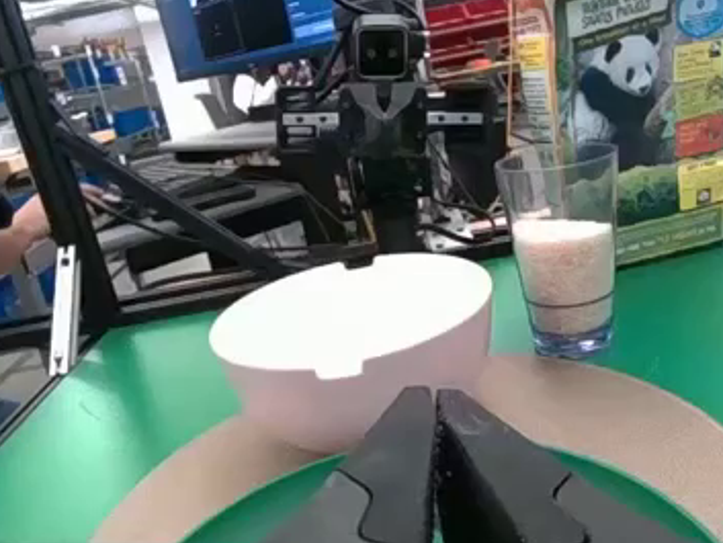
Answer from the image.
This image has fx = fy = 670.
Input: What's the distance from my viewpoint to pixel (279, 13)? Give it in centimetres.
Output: Roughly 135.2 cm from the viewpoint.
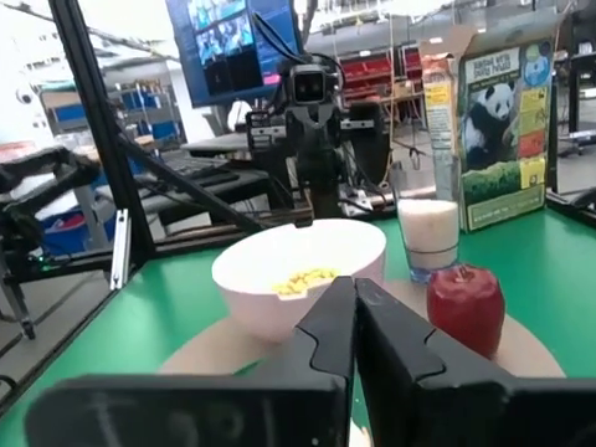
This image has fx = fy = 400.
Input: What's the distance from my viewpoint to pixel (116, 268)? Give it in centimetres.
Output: Roughly 70.1 cm from the viewpoint.
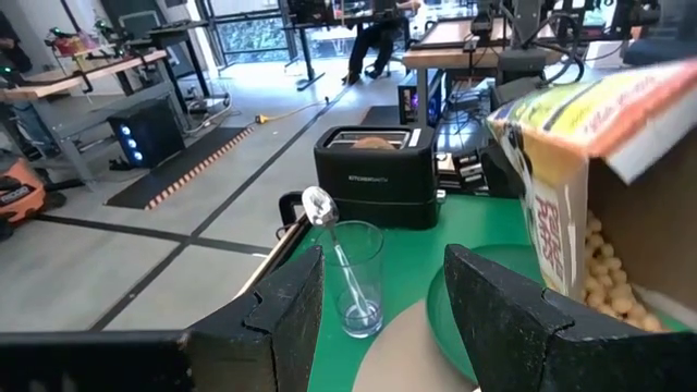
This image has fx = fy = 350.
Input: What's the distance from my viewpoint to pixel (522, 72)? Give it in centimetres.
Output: Roughly 46.4 cm from the viewpoint.
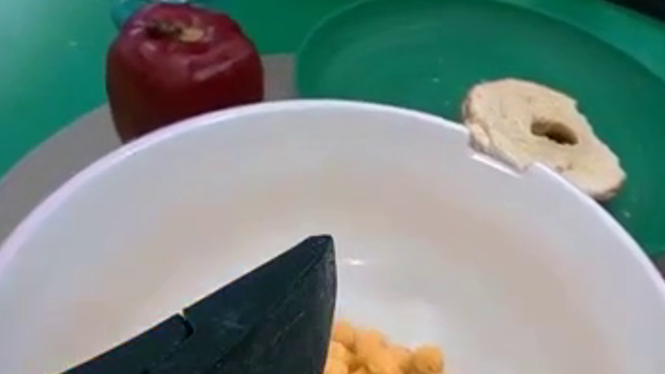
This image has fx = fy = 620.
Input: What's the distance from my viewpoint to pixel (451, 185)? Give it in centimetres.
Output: Roughly 23.2 cm from the viewpoint.
